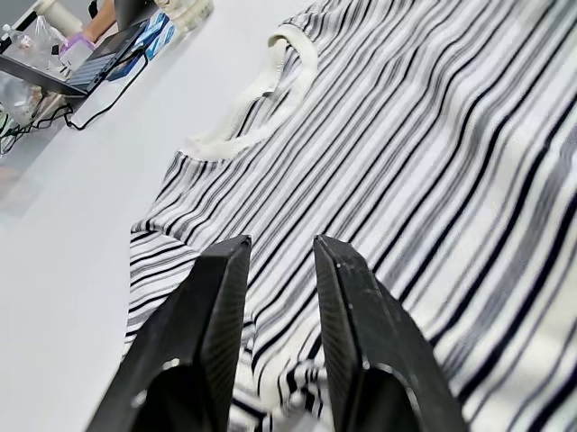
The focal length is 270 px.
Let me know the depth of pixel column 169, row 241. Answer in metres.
~0.226 m
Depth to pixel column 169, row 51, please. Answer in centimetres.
~45.8 cm
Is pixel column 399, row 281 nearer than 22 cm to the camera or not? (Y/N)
Y
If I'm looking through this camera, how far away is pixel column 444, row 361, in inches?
~4.3 in
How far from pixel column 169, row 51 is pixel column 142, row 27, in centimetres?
~27.2 cm
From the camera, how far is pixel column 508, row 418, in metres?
~0.094 m
